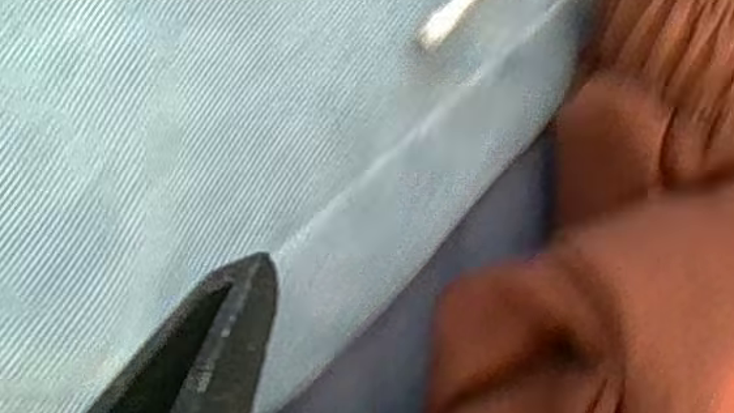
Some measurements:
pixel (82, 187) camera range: 215 mm.
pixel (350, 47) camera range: 236 mm.
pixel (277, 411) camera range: 227 mm.
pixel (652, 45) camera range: 236 mm.
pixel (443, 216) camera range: 248 mm.
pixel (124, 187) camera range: 216 mm.
